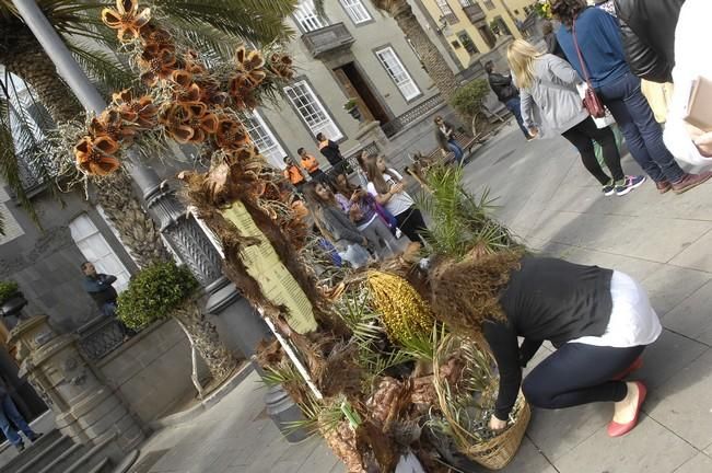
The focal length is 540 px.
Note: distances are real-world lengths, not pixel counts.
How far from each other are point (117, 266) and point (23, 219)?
8.38 ft

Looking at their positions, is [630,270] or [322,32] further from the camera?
[322,32]

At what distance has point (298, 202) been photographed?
11.5 feet

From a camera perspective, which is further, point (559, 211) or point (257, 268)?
point (559, 211)

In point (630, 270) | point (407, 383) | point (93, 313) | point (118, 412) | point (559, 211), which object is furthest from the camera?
point (93, 313)

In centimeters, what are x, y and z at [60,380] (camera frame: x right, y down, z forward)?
(-432, 210, 792)

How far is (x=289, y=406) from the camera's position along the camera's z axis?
4695 millimetres

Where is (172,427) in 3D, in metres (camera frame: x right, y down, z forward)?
(-2.78, 2.89, 8.20)

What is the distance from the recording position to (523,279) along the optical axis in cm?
257

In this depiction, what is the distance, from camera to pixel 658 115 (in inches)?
195

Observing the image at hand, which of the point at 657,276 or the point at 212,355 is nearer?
the point at 657,276

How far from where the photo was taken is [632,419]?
8.75ft

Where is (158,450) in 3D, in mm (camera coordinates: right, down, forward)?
(-2755, 2976, 7543)

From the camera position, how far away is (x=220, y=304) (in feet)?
13.0

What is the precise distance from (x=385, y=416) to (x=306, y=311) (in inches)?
29.8

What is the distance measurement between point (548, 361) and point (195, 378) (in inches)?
257

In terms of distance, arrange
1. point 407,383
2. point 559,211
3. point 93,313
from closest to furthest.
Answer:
point 407,383 → point 559,211 → point 93,313

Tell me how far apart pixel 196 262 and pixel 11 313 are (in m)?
6.15

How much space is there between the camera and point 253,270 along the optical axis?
109 inches

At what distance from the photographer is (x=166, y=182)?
3.84 m

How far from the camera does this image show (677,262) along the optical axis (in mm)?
3766

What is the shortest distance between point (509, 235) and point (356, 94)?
2142 centimetres

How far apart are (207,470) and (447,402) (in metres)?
3.64
